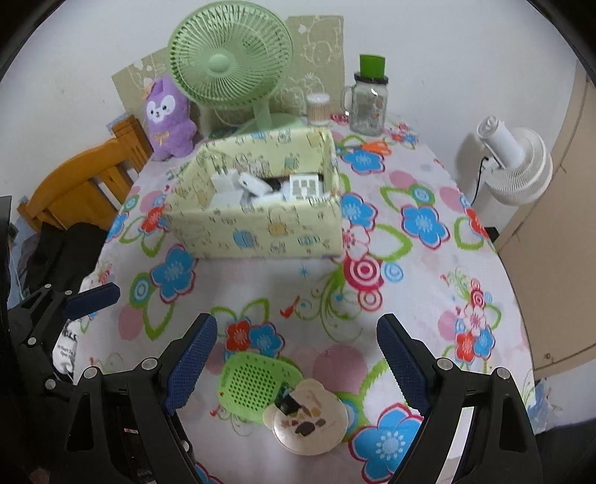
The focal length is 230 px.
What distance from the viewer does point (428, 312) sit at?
232 mm

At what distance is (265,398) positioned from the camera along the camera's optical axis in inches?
7.79

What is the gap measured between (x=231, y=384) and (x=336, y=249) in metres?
0.189

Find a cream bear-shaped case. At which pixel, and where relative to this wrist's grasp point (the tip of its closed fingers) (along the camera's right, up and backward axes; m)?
(308, 417), offset (0.011, -0.116, -0.047)

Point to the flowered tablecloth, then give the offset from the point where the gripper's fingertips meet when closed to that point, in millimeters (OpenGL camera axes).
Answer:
[328, 305], offset (35, -20, -123)

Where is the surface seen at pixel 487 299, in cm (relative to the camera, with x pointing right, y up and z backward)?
(25.7, -6.0, -22.5)

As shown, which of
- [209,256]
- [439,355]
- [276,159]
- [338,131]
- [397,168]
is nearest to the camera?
[439,355]

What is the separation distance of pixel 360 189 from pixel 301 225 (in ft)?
0.568

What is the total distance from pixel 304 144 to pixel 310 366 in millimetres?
284

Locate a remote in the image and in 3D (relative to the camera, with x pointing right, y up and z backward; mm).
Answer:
(305, 186), at (13, 99, -320)

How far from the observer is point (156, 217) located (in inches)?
14.47

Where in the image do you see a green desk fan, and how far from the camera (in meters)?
(230,63), 0.241 meters

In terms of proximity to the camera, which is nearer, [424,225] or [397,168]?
[424,225]

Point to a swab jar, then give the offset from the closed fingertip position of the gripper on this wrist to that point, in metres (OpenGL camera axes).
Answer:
(317, 108), offset (0.047, 0.369, -0.312)

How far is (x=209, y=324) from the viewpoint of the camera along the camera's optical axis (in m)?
0.104

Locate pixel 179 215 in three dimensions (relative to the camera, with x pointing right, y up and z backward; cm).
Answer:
(-12.6, 4.2, -22.2)

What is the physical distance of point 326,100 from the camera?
427 millimetres

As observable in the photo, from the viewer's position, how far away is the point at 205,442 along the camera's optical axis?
0.174 metres

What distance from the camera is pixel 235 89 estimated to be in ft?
0.946

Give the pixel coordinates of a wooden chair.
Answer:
(78,178)

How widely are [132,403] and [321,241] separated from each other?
0.730 ft

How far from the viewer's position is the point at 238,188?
1.067 ft

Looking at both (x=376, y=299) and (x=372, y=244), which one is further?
(x=372, y=244)
